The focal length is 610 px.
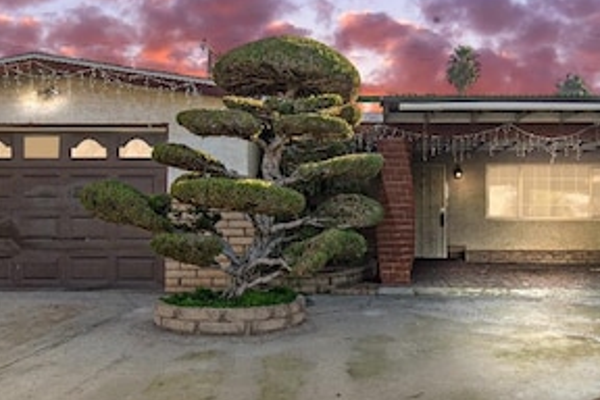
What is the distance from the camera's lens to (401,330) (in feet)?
21.7

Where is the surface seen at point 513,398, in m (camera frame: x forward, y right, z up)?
(4.14, 1.49, -1.38)

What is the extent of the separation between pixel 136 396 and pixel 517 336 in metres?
3.79

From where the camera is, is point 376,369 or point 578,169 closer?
point 376,369

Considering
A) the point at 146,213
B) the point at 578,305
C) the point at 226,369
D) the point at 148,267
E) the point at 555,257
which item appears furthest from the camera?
the point at 555,257

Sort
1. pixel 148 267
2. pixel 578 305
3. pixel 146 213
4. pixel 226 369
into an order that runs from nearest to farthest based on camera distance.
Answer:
pixel 226 369 → pixel 146 213 → pixel 578 305 → pixel 148 267

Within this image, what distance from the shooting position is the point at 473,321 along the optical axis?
22.8 ft

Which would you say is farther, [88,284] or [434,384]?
[88,284]

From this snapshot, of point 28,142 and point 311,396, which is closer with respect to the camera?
point 311,396

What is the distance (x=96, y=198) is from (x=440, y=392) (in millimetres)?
4169

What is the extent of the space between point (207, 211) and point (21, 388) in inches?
126

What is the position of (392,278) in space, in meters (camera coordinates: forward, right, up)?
(10.02, 1.57, -1.30)

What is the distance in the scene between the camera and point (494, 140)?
11416mm

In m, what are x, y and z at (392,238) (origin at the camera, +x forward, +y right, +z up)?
(10.00, 1.56, -0.64)

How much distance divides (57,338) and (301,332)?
8.22ft

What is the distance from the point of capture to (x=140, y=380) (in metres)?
4.97

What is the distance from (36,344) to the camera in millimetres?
6271

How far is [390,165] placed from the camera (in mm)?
10206

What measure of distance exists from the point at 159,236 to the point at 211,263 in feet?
2.28

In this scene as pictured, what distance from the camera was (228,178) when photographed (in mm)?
6809

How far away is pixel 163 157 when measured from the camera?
6.98 m

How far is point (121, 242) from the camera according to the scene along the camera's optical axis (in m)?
9.90

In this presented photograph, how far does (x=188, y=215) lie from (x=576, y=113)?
6601mm
